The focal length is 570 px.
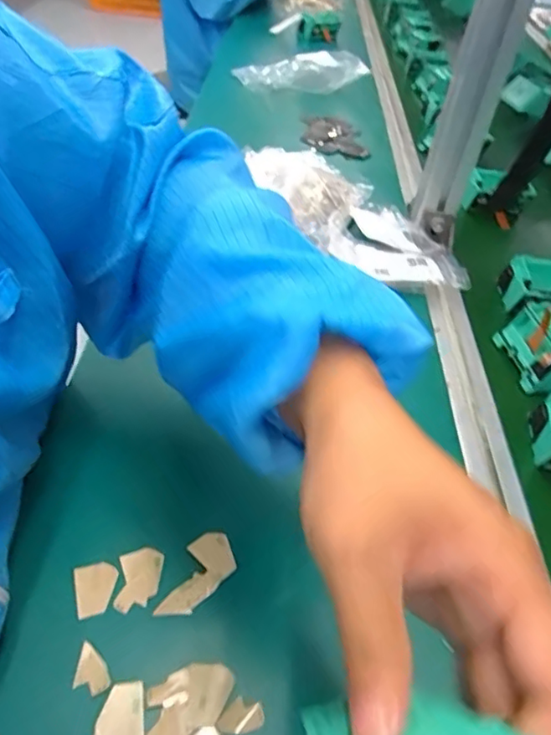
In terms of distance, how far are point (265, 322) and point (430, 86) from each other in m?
0.921

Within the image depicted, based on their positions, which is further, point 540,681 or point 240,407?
point 240,407

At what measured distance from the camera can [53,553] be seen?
1.103 feet

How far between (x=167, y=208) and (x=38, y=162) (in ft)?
0.230

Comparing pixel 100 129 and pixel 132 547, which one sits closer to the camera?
pixel 100 129

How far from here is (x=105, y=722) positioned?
0.905 feet

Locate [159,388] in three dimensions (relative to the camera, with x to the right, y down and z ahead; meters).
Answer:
(-0.088, 0.016, 0.432)

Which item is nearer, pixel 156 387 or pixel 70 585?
pixel 70 585

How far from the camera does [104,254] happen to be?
0.314 meters

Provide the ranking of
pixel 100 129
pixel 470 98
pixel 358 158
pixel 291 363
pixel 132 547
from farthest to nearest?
1. pixel 358 158
2. pixel 470 98
3. pixel 132 547
4. pixel 100 129
5. pixel 291 363

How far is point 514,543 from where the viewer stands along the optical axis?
0.569 ft

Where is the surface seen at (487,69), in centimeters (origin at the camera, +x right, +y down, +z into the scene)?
(19.6, -27.5, 52.4)

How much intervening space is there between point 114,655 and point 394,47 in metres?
1.297

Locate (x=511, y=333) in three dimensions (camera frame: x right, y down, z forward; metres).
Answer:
(0.214, -0.031, 0.514)

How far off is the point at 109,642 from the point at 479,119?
21.37 inches

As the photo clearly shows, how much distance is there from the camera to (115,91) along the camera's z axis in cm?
28.6

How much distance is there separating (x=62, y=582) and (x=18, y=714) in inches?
2.64

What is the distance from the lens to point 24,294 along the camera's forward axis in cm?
26.7

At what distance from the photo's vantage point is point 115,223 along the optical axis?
0.306 metres

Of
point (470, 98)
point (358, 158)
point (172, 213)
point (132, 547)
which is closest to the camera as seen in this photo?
point (172, 213)

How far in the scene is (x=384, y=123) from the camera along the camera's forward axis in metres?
0.908

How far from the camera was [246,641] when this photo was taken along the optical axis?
0.308m

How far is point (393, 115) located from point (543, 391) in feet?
2.054
